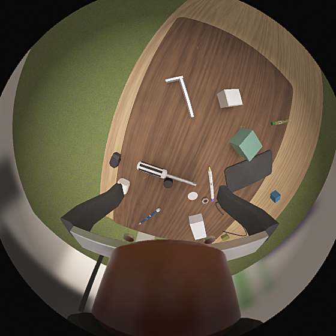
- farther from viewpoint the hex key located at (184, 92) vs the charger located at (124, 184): The charger
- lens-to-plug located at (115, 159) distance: 224 mm
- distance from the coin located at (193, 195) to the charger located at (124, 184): 162 mm
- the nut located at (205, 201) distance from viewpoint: 271 mm
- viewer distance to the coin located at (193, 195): 266 mm
